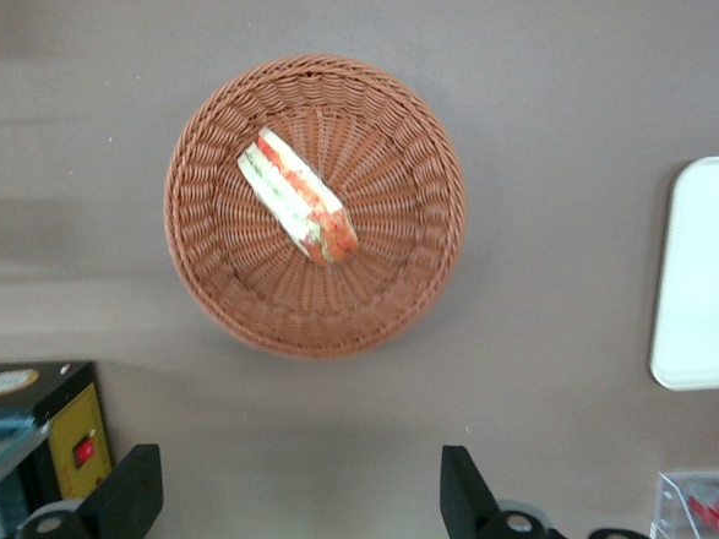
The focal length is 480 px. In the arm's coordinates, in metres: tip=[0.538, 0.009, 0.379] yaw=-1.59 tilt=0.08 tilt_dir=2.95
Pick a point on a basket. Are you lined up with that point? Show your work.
Basket: at (417, 278)
Spot straight below the gripper: (331, 267)
Error right in the picture: about 0.090 m
Error up in the picture: about -0.009 m
Picture right, in the arm's axes = (cos(yaw), sin(yaw)) = (cos(-1.59), sin(-1.59)) = (-0.019, -1.000)
Picture up, in the arm's axes = (-sin(yaw), cos(yaw)) = (1.000, -0.019)
Move = error right * picture right + error up * picture up = 0.090 * (-0.019, -1.000) + (-0.009) * (1.000, -0.019) = (-0.011, -0.090) m
New position = tip + move = (0.538, 0.009) + (-0.011, -0.090) = (0.527, -0.081) m
Length of the move = sqrt((-0.011)^2 + (-0.090)^2) = 0.091 m
Lined up (within 0.02 m)? 0.091 >= 0.02, so no
